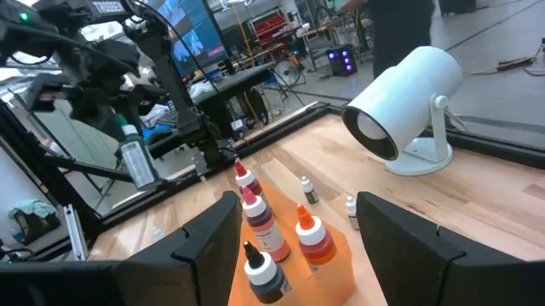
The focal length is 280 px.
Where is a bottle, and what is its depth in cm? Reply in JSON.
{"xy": [269, 284], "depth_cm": 25.2}
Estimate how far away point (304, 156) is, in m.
0.647
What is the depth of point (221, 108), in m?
1.310
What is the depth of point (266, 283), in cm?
25.2
